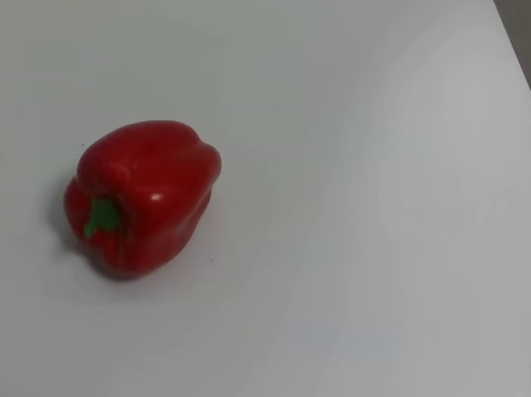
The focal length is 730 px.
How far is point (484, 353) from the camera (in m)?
0.393
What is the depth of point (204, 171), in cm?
40.2
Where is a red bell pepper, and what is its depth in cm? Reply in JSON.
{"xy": [145, 198], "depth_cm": 36.7}
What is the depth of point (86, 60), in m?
0.517
